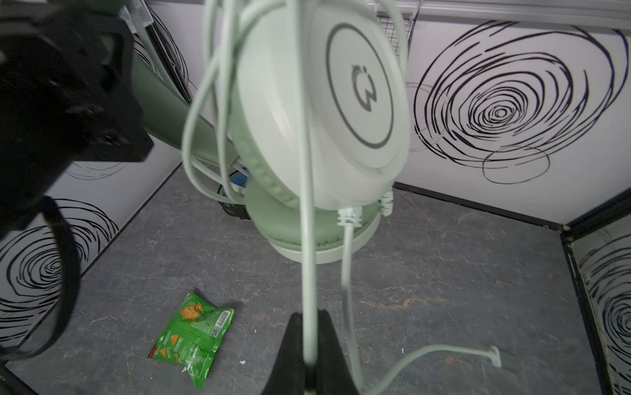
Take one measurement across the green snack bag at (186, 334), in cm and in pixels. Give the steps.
Actual size ≈ 12.0 cm
Edges: (166, 325), (217, 349)
Apparent size = √((217 − 166)² + (349 − 325)²) = 56 px
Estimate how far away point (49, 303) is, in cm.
56.0
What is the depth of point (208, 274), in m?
0.545
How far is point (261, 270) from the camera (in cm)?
54.4
